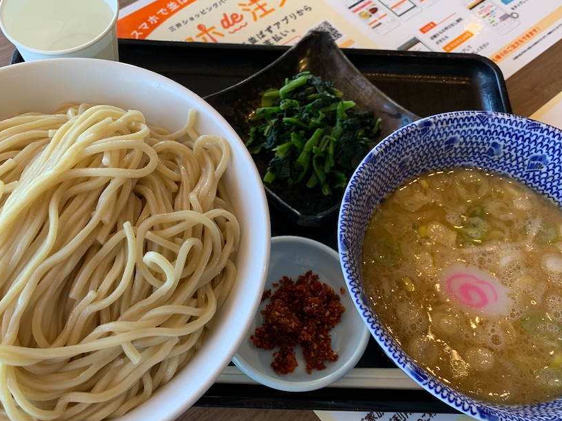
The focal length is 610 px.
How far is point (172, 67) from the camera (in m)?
0.43
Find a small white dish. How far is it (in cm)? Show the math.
Location: (340, 335)
Opposite edges: (298, 391), (312, 240)
Size in the image = √((312 − 298)² + (391 − 240)²) = 152 px
True size ≈ 8.4 cm
Distance from the camera = focal length × true size / size in the image = 610 × 8.4 / 152 = 33.7 cm
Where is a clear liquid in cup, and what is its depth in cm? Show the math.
Location: (61, 20)
Opposite edges: (10, 31), (112, 11)
Size in the image = √((112 − 10)² + (31 − 11)²) = 104 px
True size ≈ 6.9 cm
Distance from the camera = focal length × true size / size in the image = 610 × 6.9 / 104 = 40.5 cm
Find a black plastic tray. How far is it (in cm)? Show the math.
Location: (400, 85)
Opposite edges: (342, 409), (347, 49)
Size in the image = √((347 − 342)² + (409 − 49)²) = 360 px
True size ≈ 25.5 cm
Distance from the camera = focal length × true size / size in the image = 610 × 25.5 / 360 = 43.2 cm
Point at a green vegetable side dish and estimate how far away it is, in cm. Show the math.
Location: (310, 133)
Opposite edges: (252, 116), (368, 151)
Size in the image = √((368 − 252)² + (151 − 116)²) = 121 px
True size ≈ 7.9 cm
Distance from the camera = focal length × true size / size in the image = 610 × 7.9 / 121 = 39.8 cm
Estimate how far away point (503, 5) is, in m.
0.49
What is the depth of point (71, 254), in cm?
29.6
